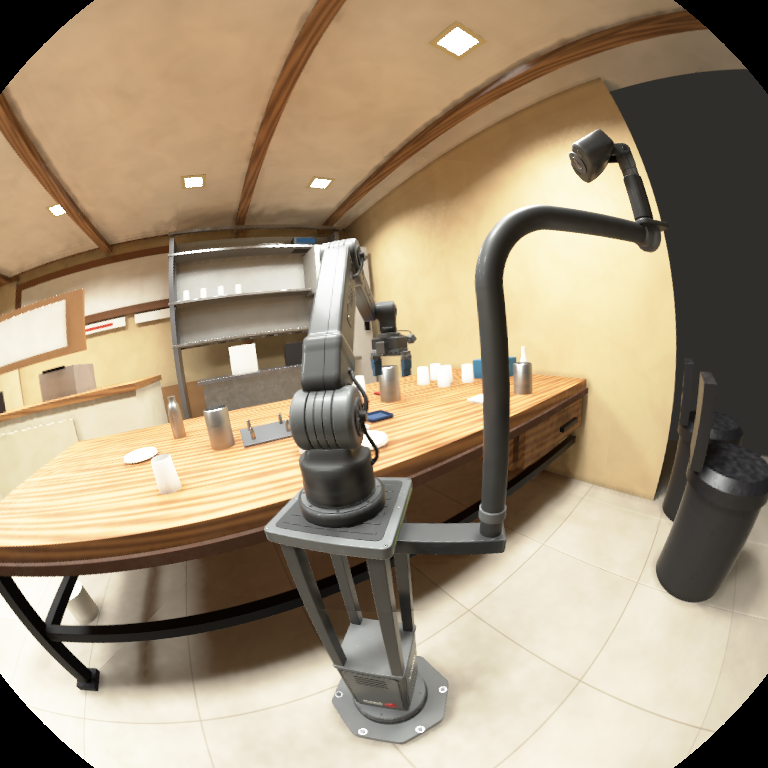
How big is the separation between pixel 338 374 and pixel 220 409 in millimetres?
915

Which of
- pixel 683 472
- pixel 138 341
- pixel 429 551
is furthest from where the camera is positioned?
pixel 138 341

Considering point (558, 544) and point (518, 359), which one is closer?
point (558, 544)

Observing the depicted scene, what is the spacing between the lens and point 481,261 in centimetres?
28.0

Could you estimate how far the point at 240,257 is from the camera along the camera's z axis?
3.227 metres

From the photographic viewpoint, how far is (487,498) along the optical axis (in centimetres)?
32.4

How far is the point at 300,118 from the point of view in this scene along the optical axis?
4.981 ft

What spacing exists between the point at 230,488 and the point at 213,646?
87.2 centimetres

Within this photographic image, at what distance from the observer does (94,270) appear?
226.8cm

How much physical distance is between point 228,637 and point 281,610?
0.483 metres

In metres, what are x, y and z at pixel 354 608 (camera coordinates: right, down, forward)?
(-0.071, 0.538, 0.548)

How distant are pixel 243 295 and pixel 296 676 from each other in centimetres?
349.3

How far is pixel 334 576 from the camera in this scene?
87.4 cm

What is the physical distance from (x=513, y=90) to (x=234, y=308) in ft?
12.170

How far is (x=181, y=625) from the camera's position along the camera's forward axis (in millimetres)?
546

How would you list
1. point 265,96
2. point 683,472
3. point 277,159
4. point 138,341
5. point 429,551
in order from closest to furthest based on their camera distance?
point 429,551
point 683,472
point 265,96
point 277,159
point 138,341

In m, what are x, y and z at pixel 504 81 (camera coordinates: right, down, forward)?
(0.814, -2.042, 1.056)

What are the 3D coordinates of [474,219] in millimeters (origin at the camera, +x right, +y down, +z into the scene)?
(797, -1449, 2187)

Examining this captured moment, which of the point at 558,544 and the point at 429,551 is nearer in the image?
the point at 429,551

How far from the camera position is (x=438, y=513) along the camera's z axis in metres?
1.750

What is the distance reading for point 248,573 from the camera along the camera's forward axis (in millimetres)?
1239

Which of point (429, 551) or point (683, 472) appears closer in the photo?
point (429, 551)

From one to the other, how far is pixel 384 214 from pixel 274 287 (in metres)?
1.726
